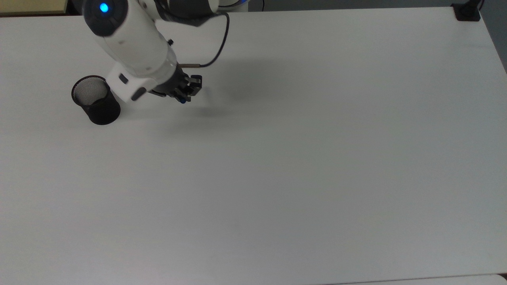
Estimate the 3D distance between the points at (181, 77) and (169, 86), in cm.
3.2
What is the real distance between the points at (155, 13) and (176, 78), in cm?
14.8
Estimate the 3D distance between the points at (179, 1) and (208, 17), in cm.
5.6
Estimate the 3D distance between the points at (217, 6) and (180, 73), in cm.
17.2
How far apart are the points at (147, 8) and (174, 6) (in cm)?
4.7
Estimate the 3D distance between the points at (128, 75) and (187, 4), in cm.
17.4
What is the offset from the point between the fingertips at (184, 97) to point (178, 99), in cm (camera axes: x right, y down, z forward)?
-1.2, 0.7, -2.0
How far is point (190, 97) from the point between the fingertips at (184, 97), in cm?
2.6
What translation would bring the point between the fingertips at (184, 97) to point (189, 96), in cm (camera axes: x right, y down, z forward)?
1.6, 0.2, -2.8
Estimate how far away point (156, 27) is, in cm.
56.1
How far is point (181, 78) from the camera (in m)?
0.700
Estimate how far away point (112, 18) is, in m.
0.485
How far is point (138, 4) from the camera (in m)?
0.510
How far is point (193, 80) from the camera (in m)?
0.733
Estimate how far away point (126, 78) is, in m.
0.620
